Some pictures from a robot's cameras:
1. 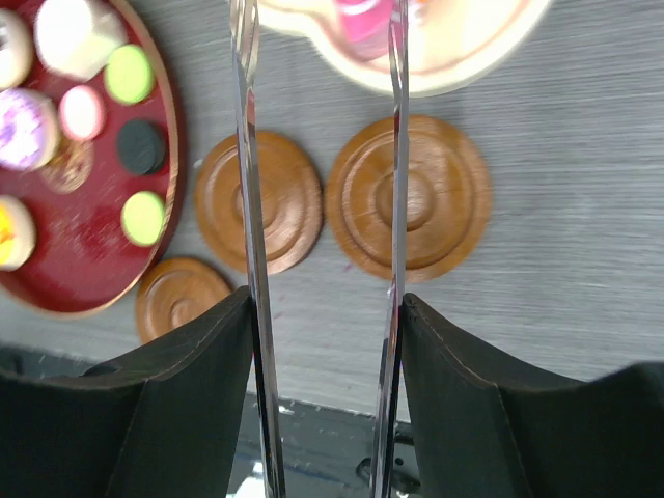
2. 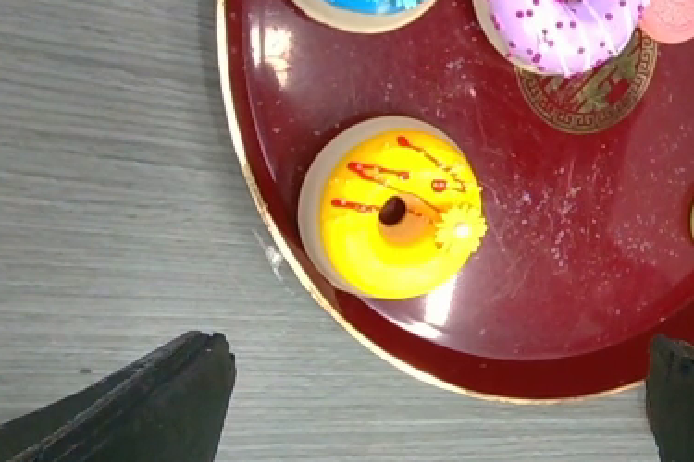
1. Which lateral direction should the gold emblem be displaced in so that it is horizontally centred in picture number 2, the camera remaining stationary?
Left.
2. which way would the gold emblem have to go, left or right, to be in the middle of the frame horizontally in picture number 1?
Right.
